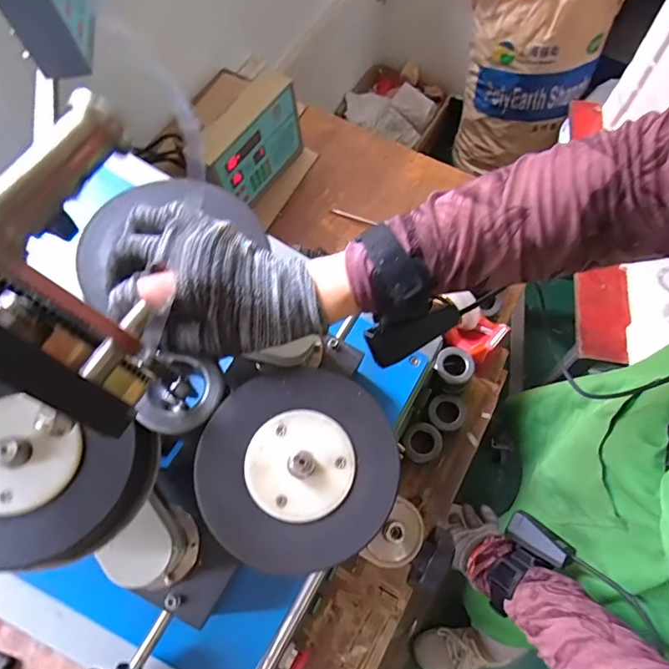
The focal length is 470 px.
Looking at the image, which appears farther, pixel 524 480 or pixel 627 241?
pixel 524 480

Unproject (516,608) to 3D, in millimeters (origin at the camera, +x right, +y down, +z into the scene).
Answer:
(183, 275, 437)

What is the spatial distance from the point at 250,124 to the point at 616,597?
2.602ft

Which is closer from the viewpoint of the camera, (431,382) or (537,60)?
(431,382)

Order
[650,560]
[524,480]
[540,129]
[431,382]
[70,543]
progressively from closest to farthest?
1. [70,543]
2. [650,560]
3. [431,382]
4. [524,480]
5. [540,129]

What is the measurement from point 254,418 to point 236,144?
1.952 feet

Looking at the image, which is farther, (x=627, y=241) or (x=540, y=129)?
(x=540, y=129)

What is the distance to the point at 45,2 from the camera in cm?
55.4

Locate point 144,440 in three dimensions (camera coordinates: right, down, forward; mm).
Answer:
(-129, 74, 326)

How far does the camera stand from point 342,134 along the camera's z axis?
936 mm

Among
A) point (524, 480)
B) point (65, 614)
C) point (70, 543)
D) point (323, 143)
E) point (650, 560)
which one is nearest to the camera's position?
point (70, 543)

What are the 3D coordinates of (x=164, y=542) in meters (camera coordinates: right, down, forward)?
(-0.136, 0.168, 0.378)

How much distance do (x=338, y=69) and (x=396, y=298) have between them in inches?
62.79

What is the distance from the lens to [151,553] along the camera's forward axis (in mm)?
372

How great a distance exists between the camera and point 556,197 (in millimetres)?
287

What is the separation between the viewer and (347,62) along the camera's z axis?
1.651 metres

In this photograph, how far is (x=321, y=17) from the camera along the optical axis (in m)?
1.554

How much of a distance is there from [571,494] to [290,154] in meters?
0.765

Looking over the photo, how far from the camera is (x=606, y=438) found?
44.9 centimetres

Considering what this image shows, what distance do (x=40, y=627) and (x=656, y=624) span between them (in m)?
0.587

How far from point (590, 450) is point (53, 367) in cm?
48.7

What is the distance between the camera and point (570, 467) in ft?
1.694

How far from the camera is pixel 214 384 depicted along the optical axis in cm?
32.1
